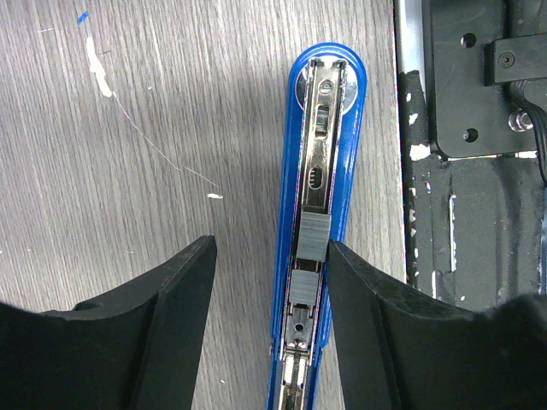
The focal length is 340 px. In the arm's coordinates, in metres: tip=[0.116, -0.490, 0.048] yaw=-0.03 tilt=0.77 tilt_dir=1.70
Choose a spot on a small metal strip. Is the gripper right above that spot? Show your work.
Small metal strip: pixel (314, 232)
Where the gripper would land: (274, 236)
Gap right in the picture ≈ 0.020 m
Gap up in the picture ≈ 0.007 m
Picture right, in the arm's axes = (cos(yaw), sin(yaw)) = (cos(-0.03), sin(-0.03)) = (1.000, -0.030)
Picture up, in the arm's axes = (-sin(yaw), cos(yaw)) = (0.030, 1.000)
Move = gap right × picture right + gap up × picture up = 0.020 × (1.000, -0.030) + 0.007 × (0.030, 1.000) = (0.020, 0.006) m
New position = tip + move = (0.116, -0.490) + (0.020, 0.006) = (0.136, -0.484) m
Distance to move = √(0.020² + 0.006²) = 0.021 m
Lined up (within 0.02 m)? 0.021 ≥ 0.02, so no
